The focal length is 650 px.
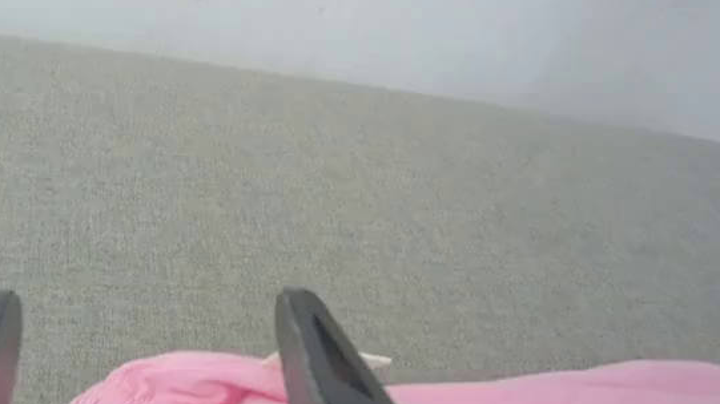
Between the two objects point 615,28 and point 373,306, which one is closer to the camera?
point 373,306

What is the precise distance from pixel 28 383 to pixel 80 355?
0.068 feet

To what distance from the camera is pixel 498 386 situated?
26.2cm

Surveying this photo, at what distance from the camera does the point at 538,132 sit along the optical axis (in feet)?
1.627

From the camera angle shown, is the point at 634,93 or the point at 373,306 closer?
the point at 373,306

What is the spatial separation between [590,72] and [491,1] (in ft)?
0.465

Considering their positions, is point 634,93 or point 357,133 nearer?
point 357,133

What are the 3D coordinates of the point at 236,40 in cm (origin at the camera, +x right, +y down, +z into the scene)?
(-10.7, -14.2, 57.6)

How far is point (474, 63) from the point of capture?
666mm

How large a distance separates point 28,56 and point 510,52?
0.453 metres

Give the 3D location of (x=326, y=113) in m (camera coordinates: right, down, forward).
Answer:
(-0.021, -0.054, 0.417)

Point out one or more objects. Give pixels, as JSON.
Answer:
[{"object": "small white label", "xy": [377, 360]}]

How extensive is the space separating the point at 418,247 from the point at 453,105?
0.189m

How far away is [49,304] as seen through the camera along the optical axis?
8.59 inches

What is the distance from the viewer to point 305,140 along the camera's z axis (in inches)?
14.85

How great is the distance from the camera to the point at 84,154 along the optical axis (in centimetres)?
29.3

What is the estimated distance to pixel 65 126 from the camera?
30.6 cm

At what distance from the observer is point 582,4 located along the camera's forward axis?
0.655 m
